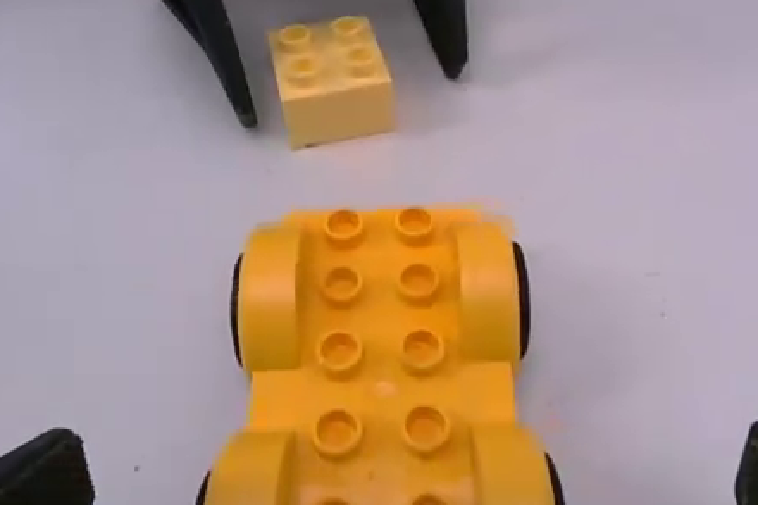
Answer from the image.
If crop_x is updated from the block seen at x=333, y=80's center x to the black wheel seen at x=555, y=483's center x, does the crop move toward the left or right?
Answer:
Right
Which appears later when sweeping across the photo from left to right, the black wheel or the block seen at x=333, y=80?
Answer:
The black wheel
With equal real widths, which would appear wider in the image: the black wheel or the block seen at x=333, y=80?
Answer:
The black wheel
With two side-by-side cameras at this spot, which would have the smaller pixel offset between views: the block seen at x=333, y=80 or the black wheel?
Answer:
The block
